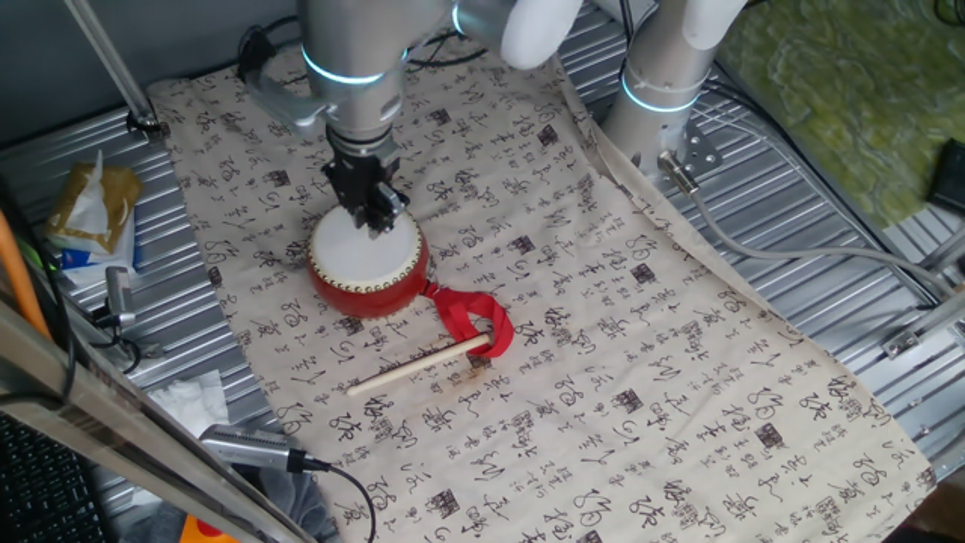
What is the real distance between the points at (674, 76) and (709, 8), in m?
0.137
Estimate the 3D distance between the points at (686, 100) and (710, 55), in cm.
8.6
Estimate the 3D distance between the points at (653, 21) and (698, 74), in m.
0.110
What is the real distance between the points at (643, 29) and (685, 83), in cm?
10.2
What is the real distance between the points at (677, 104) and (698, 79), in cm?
5.1
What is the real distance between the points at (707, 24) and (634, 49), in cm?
14.0
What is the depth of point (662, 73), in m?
1.015
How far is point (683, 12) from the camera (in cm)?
90.7
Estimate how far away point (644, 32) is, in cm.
100.3
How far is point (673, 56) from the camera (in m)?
0.984
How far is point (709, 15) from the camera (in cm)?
90.1
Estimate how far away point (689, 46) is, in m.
0.960
